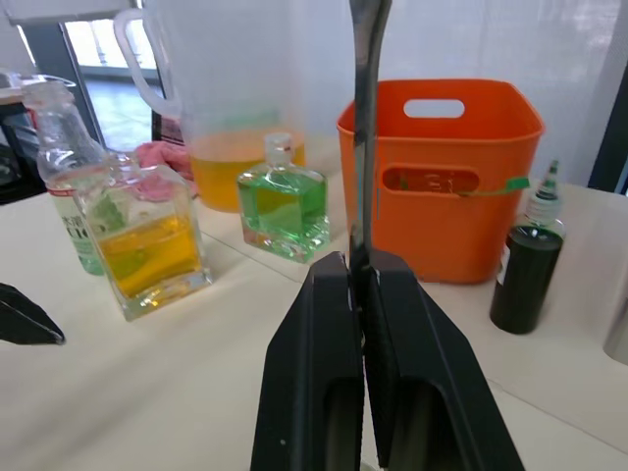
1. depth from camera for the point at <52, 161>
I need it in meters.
0.362 metres
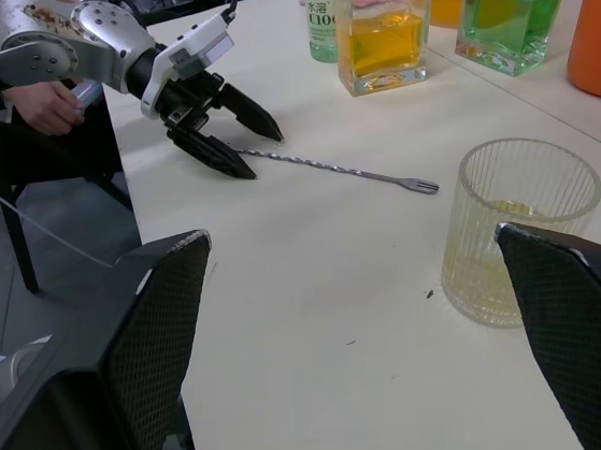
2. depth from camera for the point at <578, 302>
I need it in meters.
0.071 metres
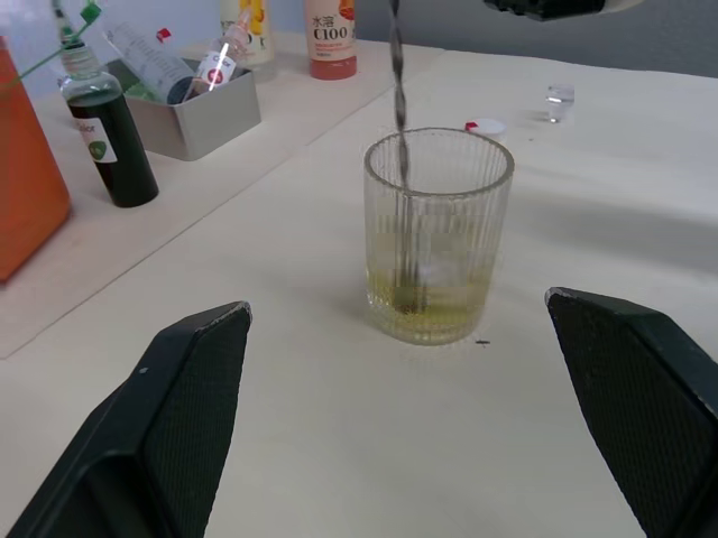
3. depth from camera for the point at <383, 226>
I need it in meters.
0.212 metres
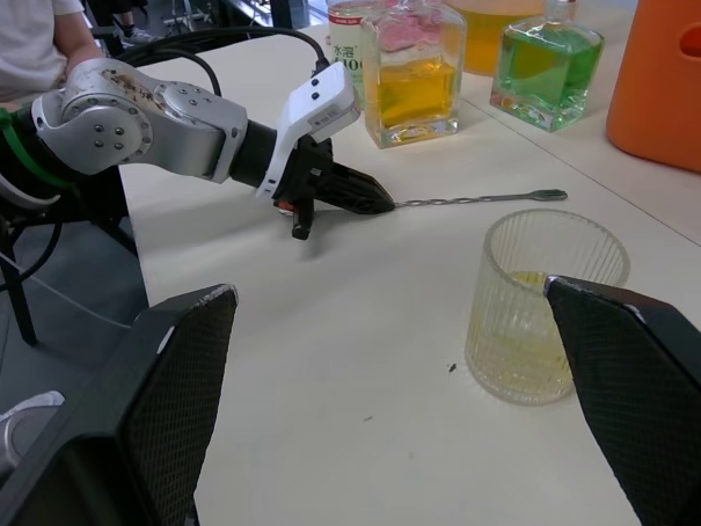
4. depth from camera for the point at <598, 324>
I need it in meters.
0.083 metres
